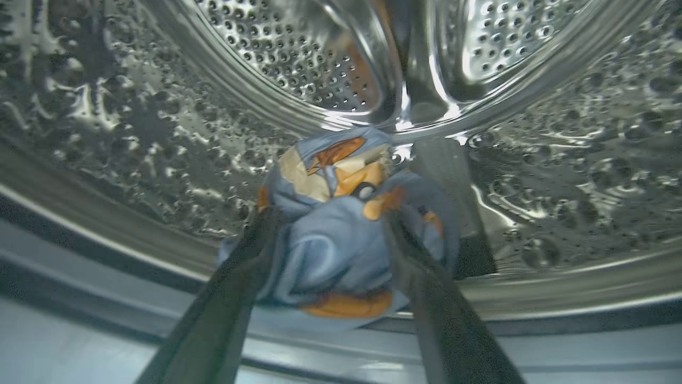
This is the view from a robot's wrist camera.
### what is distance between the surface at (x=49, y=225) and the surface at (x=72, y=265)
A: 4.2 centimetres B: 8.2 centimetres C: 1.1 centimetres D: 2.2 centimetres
D

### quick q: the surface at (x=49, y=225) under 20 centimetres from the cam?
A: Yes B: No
A

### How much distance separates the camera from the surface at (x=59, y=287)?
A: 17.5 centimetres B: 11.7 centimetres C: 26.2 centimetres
B

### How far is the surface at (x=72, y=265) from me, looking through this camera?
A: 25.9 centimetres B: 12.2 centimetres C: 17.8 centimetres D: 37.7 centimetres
B

